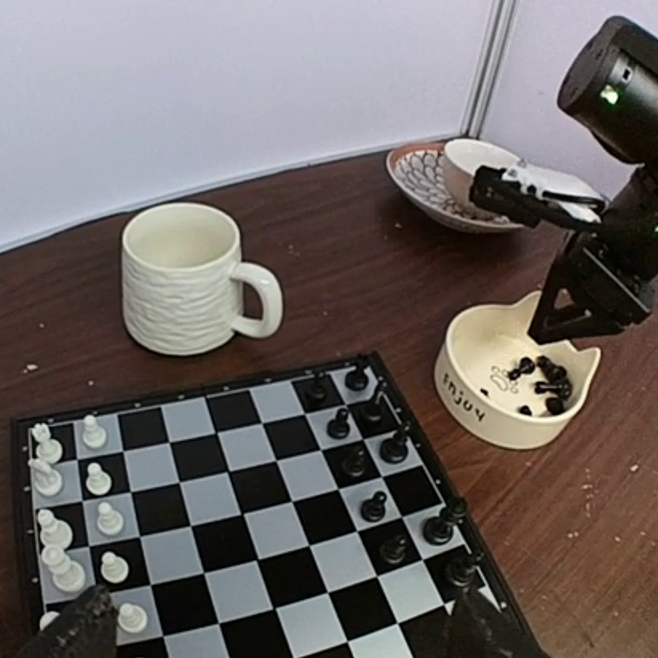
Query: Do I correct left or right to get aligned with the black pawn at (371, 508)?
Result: right
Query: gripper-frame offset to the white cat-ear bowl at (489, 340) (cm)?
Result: right: 18.4, then down: 10.1, then forward: 35.2
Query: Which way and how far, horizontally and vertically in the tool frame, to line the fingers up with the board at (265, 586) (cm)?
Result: left: 0.9, then down: 15.9
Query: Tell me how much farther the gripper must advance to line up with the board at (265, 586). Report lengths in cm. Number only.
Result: 13.9
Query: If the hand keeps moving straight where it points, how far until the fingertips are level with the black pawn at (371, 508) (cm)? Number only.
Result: 18.5
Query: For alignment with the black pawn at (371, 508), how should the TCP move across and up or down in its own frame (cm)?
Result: right: 5.5, then down: 13.9
